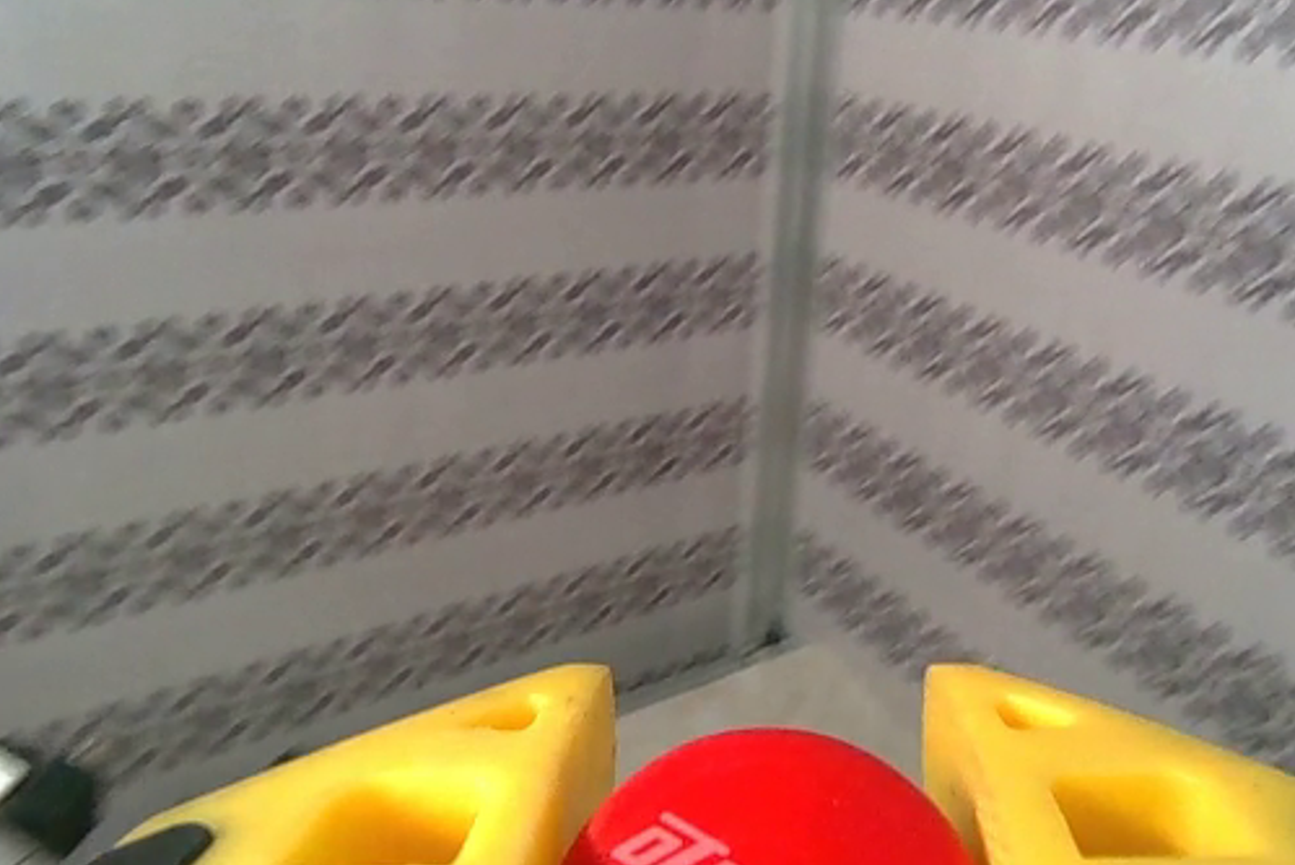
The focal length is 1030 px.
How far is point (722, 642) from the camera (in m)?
1.012
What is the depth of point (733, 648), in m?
1.015
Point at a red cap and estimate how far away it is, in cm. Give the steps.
Pixel: (766, 850)
Edges: (582, 835), (956, 835)
Size in pixels = 956 - 582 = 374 px
Physical size: about 2.8 cm
Depth = focal length * physical size / size in pixels = 1030 * 2.8 / 374 = 7.7 cm
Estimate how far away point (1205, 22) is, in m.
0.577
